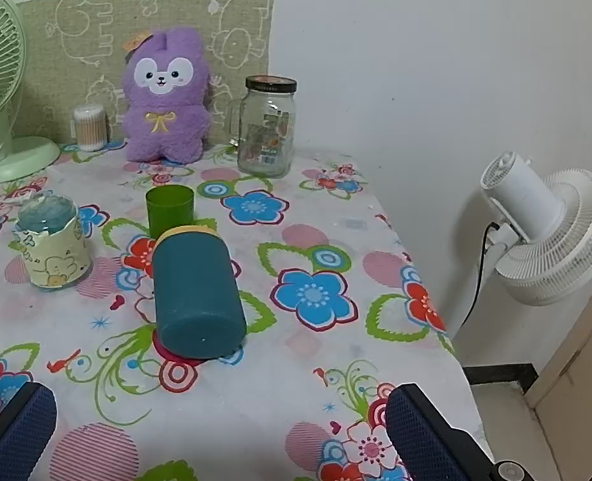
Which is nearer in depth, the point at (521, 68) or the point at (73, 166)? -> The point at (73, 166).
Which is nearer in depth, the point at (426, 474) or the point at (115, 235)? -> The point at (426, 474).
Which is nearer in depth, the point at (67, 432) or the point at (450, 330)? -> The point at (67, 432).
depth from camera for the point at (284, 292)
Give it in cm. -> Roughly 35.9 cm.
